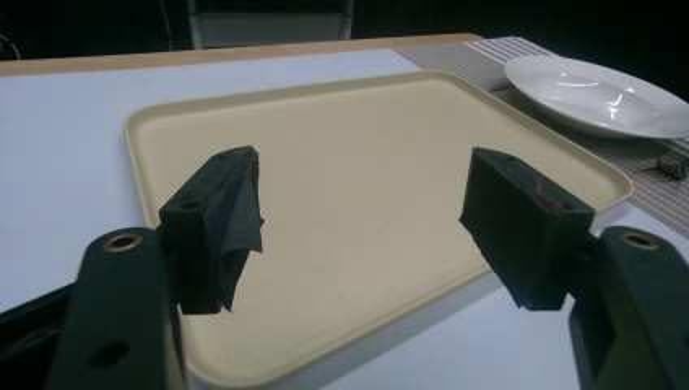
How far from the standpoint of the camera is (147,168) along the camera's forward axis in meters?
0.26

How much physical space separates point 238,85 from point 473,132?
10.17 inches

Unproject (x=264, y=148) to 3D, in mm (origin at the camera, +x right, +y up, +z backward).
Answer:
(-66, 38, -295)

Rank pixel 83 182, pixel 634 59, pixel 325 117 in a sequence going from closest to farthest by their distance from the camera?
pixel 83 182 < pixel 325 117 < pixel 634 59

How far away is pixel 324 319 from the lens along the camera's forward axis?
0.624 feet

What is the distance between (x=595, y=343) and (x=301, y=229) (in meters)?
0.18

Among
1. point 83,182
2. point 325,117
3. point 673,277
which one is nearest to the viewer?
point 673,277

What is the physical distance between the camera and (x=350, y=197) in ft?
0.87

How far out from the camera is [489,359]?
18.6 cm

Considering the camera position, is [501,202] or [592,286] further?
[501,202]

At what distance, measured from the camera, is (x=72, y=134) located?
0.952 ft

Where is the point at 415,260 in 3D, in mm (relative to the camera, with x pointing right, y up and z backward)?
(47, -43, -227)

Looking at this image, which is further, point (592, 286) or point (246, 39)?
point (246, 39)

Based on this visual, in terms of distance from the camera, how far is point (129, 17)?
4.518ft

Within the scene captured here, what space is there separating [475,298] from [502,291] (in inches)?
0.82

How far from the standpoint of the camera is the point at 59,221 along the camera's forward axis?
0.725 feet

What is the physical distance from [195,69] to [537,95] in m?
0.42

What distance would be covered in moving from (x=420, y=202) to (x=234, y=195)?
0.659 feet

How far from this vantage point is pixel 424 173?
0.985 feet

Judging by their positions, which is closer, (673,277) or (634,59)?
(673,277)

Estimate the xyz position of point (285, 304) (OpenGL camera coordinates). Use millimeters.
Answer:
(-32, -61, -193)

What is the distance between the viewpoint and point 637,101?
1.412ft

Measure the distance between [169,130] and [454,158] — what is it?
0.822 feet
